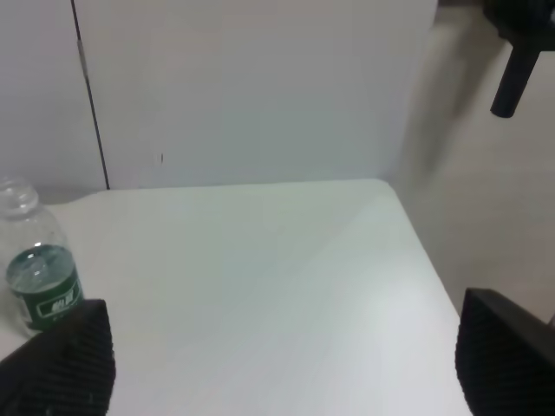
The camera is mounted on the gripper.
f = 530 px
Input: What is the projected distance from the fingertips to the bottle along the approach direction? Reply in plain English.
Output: Along the gripper's pointing direction, the bottle lies ahead of the fingertips by 29.0 cm.
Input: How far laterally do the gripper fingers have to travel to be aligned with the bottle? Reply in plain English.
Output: Taken left-right from the claw, the bottle is located 19.1 cm to the left.
